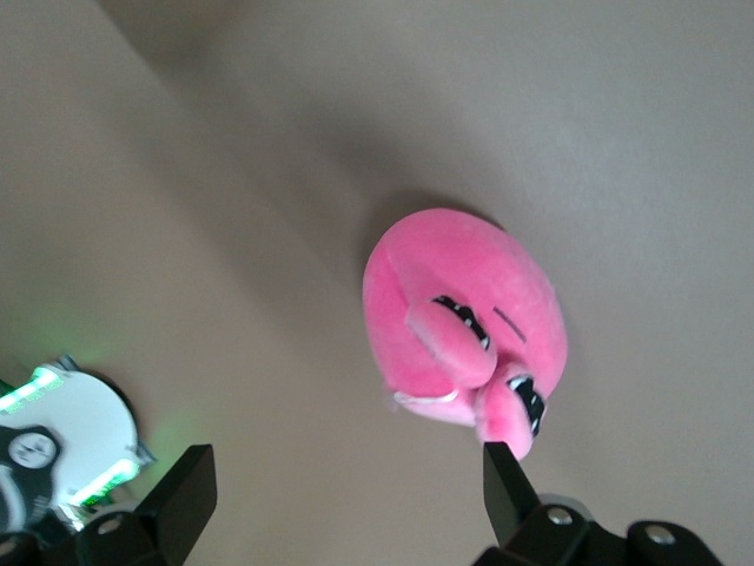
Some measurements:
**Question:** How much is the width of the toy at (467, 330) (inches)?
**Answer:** Maybe 6.7 inches.

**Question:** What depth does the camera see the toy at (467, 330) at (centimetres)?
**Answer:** I'd estimate 26.2 centimetres.

